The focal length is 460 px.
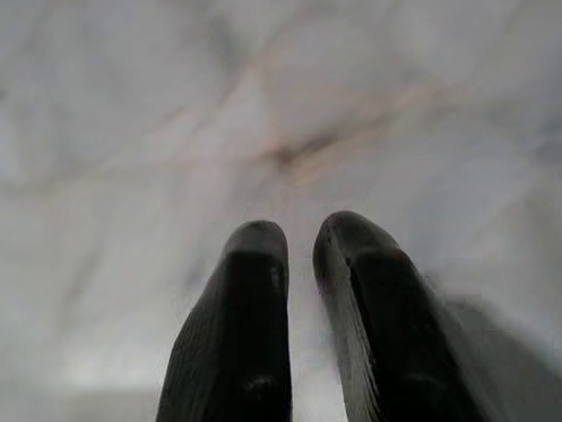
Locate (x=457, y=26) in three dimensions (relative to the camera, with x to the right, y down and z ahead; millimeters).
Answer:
(278, -291, 726)

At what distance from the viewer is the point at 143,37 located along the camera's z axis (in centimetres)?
74.9

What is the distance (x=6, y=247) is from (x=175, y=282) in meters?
0.312

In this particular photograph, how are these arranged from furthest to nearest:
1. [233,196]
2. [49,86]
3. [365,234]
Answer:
[49,86], [233,196], [365,234]

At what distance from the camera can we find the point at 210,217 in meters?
0.674

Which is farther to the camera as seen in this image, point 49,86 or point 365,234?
point 49,86

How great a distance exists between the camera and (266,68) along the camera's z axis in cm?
70.6

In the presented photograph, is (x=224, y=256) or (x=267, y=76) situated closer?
(x=224, y=256)

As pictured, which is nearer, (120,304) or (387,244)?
(387,244)

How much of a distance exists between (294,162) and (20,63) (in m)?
0.501

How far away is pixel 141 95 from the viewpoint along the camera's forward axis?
73.9cm

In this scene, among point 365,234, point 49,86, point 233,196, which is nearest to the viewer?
point 365,234

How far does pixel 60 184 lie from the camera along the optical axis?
0.740 metres

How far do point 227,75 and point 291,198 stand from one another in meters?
0.226

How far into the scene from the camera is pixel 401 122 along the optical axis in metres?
0.672

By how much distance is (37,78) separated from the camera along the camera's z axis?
75.5 centimetres

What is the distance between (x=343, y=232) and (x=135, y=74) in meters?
0.744

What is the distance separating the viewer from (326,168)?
25.88 inches

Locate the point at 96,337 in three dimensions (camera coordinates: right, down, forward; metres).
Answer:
(-0.282, 0.194, 0.699)

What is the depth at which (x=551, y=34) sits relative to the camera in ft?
2.410

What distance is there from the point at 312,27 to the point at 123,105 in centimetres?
32.8

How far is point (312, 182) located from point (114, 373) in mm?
410

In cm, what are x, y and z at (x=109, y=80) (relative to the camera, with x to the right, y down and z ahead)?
(-28.4, -21.5, 74.8)
